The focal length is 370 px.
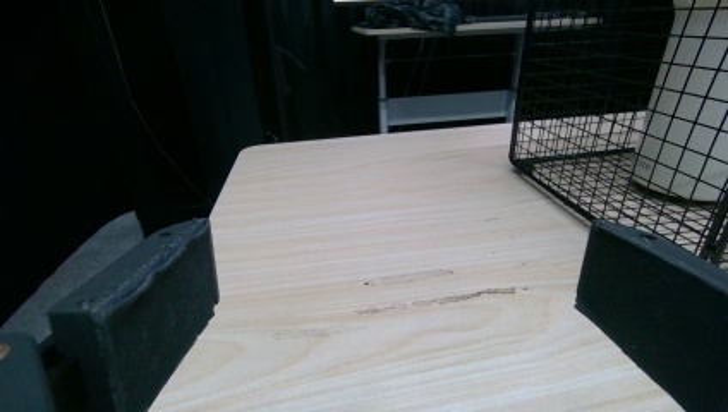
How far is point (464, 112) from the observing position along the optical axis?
5.660ft

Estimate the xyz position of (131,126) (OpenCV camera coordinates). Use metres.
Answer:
(-0.784, -0.270, 1.245)

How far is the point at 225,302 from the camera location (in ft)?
0.761

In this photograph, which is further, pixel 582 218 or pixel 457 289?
pixel 582 218

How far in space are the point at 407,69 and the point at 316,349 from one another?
1804 millimetres

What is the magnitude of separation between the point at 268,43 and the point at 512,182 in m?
1.412

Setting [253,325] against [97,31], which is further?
[97,31]

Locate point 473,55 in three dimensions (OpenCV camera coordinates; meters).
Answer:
(0.535, -0.741, 1.827)

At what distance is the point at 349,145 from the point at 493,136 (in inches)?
7.45

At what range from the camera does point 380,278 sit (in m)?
0.243

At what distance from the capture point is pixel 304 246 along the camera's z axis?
0.935ft

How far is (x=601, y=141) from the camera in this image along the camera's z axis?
441 millimetres

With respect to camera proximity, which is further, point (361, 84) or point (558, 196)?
point (361, 84)

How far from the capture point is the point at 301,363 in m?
0.188

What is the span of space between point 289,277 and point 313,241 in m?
0.046

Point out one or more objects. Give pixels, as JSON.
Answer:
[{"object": "basket", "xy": [601, 129]}, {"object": "tumbler", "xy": [687, 110]}]

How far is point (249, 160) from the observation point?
47.2 centimetres

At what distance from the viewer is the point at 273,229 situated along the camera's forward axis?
12.27 inches
